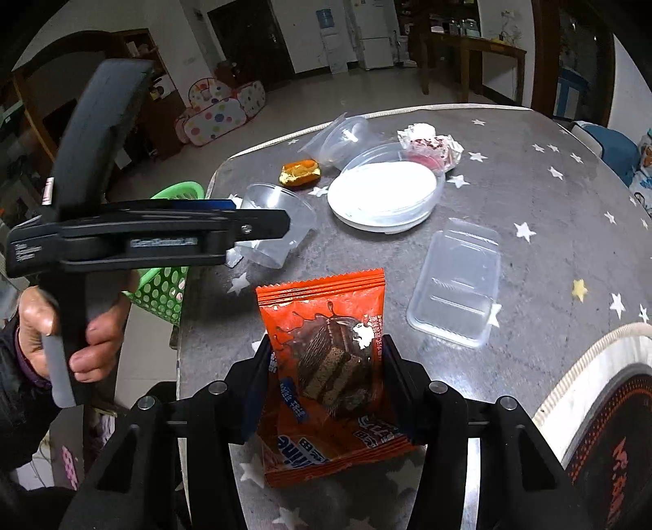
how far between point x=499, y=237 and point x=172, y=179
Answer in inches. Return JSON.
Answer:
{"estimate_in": 108.2}
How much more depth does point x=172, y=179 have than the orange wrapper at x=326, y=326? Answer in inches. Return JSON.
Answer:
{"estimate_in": 78.4}
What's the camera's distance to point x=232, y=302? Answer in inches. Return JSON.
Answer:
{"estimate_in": 8.0}
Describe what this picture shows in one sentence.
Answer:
A hand-held gripper reaches toward an orange snack packet on a grey, star-patterned table that also holds clear plastic containers, lids and crumpled wrappers, with a room in the background.
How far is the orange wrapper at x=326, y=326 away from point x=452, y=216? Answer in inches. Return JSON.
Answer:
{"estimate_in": 6.7}
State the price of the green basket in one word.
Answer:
Unknown
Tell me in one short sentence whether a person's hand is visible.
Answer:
Yes, a hand is visible on the left.
